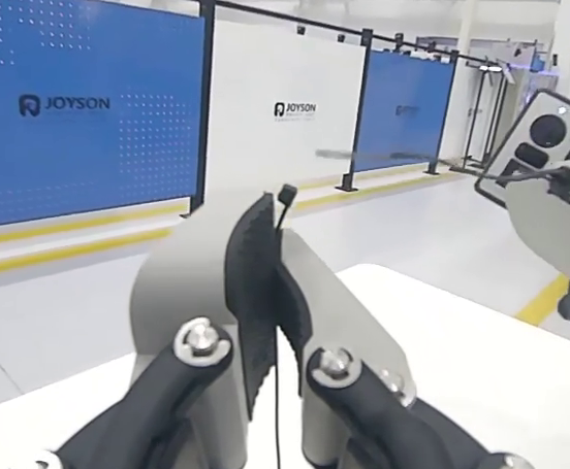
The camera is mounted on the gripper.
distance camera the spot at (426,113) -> 3936 mm
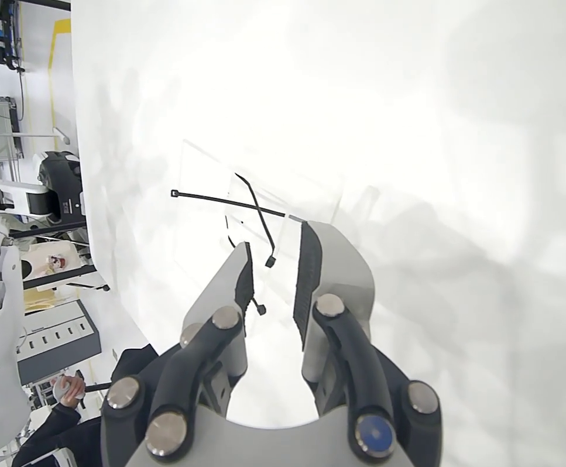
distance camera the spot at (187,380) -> 67 mm
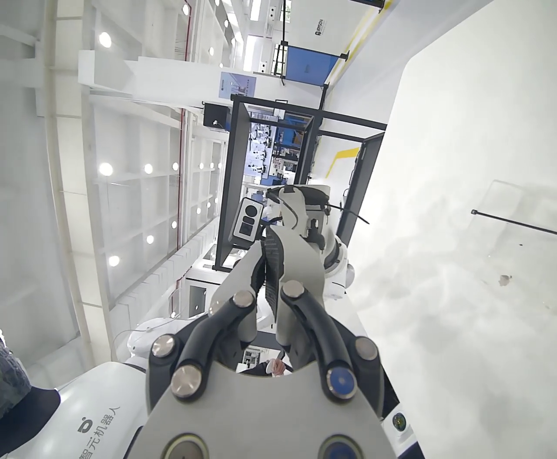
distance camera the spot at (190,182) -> 4765 mm
